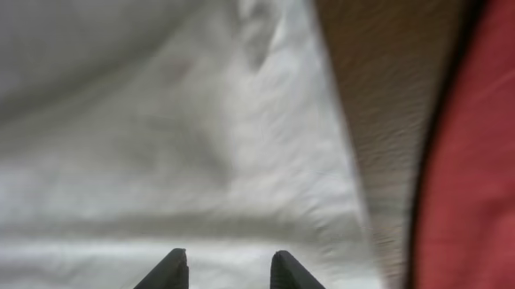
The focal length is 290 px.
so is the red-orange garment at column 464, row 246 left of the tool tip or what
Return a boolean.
False

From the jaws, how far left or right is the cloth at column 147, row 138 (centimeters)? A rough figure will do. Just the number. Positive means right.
-4

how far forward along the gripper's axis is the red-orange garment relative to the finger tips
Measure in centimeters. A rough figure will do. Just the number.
2

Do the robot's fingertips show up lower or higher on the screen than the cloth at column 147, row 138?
Lower

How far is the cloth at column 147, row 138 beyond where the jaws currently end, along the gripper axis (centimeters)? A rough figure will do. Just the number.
5

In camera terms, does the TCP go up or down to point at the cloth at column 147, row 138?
up

